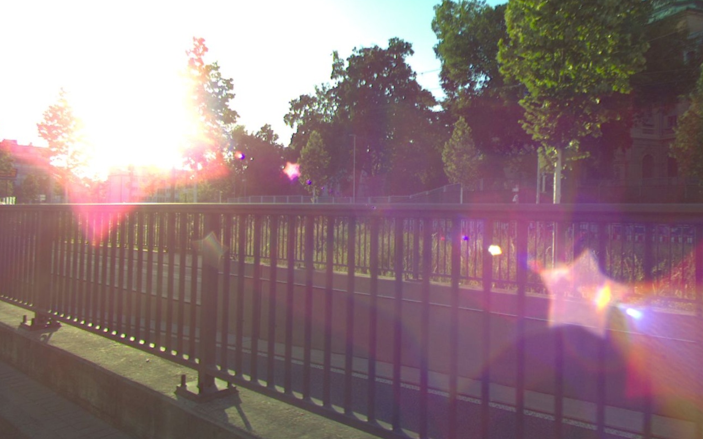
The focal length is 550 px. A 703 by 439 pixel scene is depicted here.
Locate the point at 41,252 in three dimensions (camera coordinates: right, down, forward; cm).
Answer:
(-256, 26, 455)

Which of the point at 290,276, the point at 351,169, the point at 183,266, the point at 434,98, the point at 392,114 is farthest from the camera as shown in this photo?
the point at 434,98

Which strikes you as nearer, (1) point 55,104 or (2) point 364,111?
(1) point 55,104

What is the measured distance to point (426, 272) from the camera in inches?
336

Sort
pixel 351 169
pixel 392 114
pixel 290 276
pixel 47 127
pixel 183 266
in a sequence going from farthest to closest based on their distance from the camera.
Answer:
pixel 392 114, pixel 351 169, pixel 47 127, pixel 183 266, pixel 290 276

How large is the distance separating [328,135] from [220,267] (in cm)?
4939

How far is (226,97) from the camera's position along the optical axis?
51.1 feet

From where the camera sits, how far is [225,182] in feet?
128

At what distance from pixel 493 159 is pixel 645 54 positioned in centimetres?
4549

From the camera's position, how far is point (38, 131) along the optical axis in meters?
21.5

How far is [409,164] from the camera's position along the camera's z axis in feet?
204

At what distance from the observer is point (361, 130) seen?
56.9 meters

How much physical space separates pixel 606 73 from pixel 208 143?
11304mm

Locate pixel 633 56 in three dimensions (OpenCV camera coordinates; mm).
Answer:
(4306, -2424, 8288)

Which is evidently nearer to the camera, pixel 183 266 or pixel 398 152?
pixel 183 266

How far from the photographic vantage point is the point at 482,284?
28.1 feet

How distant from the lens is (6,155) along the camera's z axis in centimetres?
2895

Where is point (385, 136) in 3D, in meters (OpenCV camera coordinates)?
(3.65, -8.67, 58.76)

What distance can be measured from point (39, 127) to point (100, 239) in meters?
20.9

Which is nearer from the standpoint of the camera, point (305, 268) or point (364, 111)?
point (305, 268)

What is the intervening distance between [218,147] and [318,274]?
8436 millimetres

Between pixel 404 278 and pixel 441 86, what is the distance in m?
35.9

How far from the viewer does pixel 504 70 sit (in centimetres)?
874
